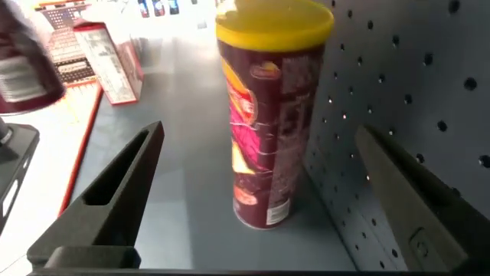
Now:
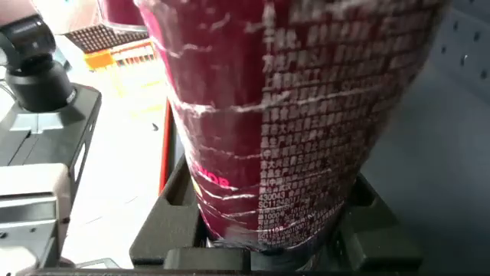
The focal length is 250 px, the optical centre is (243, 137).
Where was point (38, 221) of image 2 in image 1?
out of view
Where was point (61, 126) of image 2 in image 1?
out of view
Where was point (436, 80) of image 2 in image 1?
hidden
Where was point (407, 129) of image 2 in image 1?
hidden
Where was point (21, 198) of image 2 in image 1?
out of view
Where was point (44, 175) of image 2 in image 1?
out of view
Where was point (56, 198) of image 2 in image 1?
out of view
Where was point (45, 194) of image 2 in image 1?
out of view
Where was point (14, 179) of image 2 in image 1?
out of view
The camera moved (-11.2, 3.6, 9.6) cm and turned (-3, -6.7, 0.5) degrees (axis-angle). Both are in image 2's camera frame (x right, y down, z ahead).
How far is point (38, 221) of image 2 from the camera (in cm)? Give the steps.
Same point in image 1: out of view, so can't triangulate
Estimated depth: about 32.9 cm
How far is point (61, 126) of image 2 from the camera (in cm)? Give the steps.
Same point in image 1: out of view, so can't triangulate
Estimated depth: about 41.6 cm
